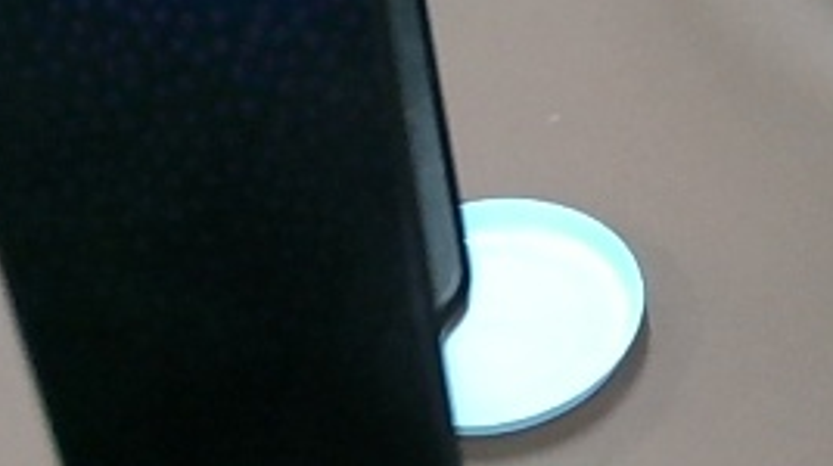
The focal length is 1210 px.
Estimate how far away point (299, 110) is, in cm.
9.0
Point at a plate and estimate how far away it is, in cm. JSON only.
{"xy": [548, 327], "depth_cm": 70.4}
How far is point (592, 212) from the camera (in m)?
0.78
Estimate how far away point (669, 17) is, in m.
0.92
